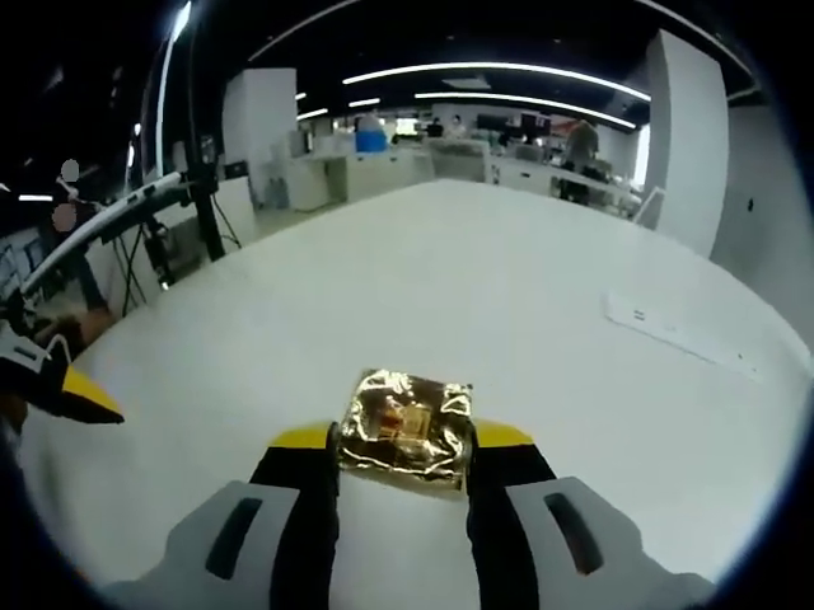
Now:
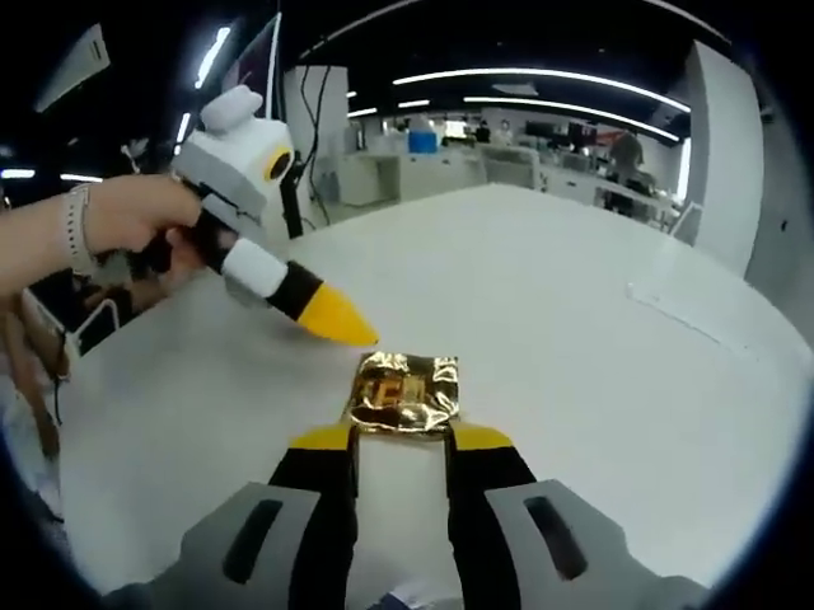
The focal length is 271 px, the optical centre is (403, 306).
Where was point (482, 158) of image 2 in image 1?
[431, 153]
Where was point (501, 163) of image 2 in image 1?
[451, 157]
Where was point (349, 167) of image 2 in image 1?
[296, 170]
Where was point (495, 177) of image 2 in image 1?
[444, 171]
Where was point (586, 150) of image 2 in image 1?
[540, 141]
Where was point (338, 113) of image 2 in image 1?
[287, 116]
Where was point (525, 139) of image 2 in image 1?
[477, 132]
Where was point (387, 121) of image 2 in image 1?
[338, 121]
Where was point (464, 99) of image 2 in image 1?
[415, 96]
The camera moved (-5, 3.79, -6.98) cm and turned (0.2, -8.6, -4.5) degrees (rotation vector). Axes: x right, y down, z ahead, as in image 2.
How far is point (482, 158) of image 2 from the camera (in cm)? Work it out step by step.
Same point in image 1: (431, 153)
Lens distortion: too large to triangulate
Estimated depth ≈ 161.9 cm
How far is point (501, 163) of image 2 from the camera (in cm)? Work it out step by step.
Same point in image 1: (451, 157)
Lens distortion: too large to triangulate
Estimated depth ≈ 153.3 cm
